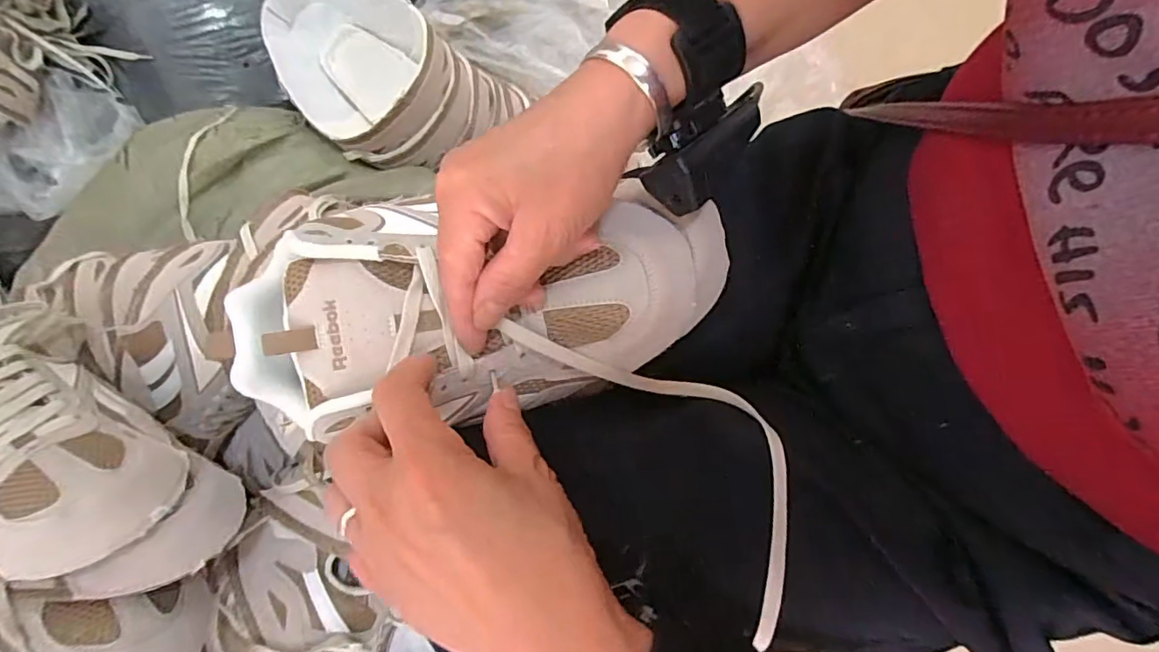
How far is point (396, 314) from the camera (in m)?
0.27
